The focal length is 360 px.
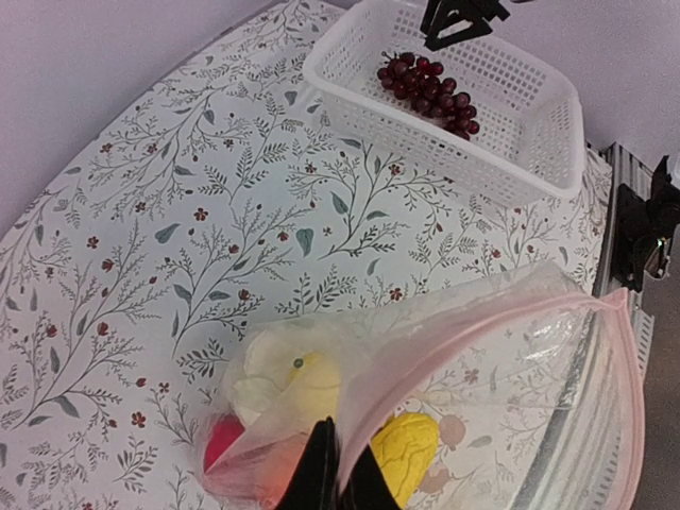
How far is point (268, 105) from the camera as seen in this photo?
47.2cm

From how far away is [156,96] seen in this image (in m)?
0.464

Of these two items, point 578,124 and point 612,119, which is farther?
point 612,119

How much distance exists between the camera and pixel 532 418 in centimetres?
33.9

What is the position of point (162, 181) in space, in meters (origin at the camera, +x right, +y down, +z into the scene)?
(-0.216, -0.086, 0.409)

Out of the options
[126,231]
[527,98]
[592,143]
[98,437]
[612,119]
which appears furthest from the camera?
[592,143]

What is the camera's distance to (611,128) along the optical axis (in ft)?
1.758

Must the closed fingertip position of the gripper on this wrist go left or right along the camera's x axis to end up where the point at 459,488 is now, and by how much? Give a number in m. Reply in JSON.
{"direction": "right", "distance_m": 0.126}

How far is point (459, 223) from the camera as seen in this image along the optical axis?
42.8 cm

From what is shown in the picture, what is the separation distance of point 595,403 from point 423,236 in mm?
313

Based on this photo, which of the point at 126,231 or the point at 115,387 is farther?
the point at 126,231

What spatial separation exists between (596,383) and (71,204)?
0.712 meters

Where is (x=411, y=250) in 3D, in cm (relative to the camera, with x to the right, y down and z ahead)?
(8.5, 0.0, 40.6)

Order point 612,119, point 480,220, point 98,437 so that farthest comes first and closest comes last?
point 612,119 > point 480,220 > point 98,437

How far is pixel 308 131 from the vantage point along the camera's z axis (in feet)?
1.508

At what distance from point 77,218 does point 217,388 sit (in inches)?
11.00

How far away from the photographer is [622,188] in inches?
19.33

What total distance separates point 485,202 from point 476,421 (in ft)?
0.891

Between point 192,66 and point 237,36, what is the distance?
0.337ft

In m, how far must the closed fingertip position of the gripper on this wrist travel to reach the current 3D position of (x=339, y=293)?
0.283

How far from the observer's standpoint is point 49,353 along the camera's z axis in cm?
30.9

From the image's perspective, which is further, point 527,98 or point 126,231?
point 527,98

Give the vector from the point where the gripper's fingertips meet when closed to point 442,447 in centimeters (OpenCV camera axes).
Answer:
(10.7, 14.9, 22.7)

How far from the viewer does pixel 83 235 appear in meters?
0.369

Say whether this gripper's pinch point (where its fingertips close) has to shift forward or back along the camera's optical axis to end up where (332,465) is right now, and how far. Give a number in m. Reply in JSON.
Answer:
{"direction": "back", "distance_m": 0.020}

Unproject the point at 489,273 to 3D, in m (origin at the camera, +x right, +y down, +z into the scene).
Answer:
(0.181, 0.028, 0.405)

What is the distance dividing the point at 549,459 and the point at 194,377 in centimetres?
40.3
